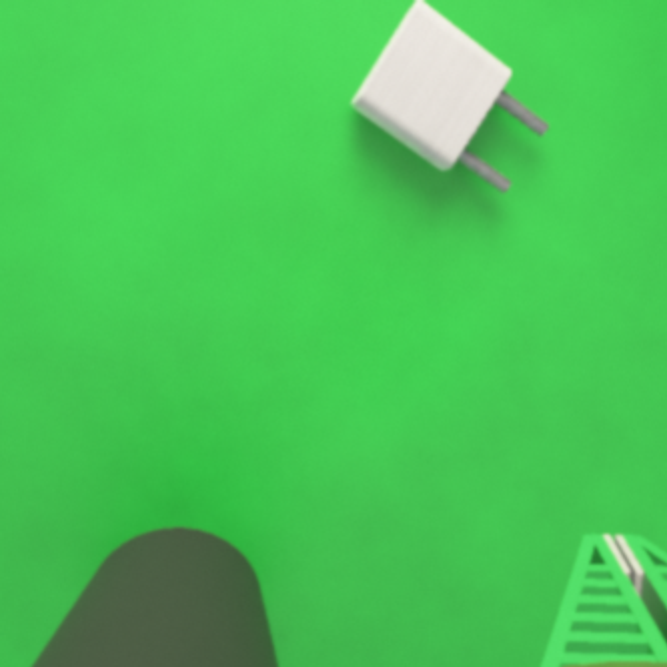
<question>Tell me which way, left or right, the TCP should go for the charger.
[A] right [B] left</question>
<answer>B</answer>
<question>Compute the x-y correction (gripper frame, no approach) needed to point the gripper at the cup.
[A] 3.8 in left / 0.7 in down [B] 3.8 in right / 0.7 in down</question>
<answer>A</answer>
<question>Q: in the tool frame, how should the end effector translate to align with the spot at (x=237, y=451)?
[A] 3.7 in right / 0.1 in up [B] 3.7 in left / 0.1 in up</question>
<answer>B</answer>
<question>Sideways adjustment for the spot at (x=425, y=515)?
[A] 1.5 in left [B] 1.5 in right</question>
<answer>A</answer>
<question>What's the distance from my viewpoint to the cup?
[A] 19.2 in [B] 32.4 in [C] 6.7 in [D] 11.3 in</question>
<answer>C</answer>
